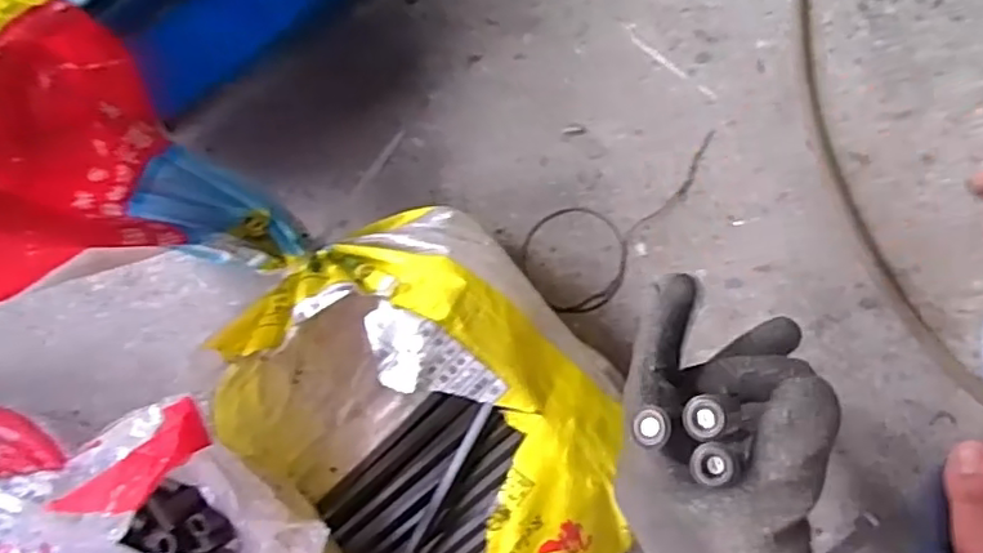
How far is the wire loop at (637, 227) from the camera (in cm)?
51.0
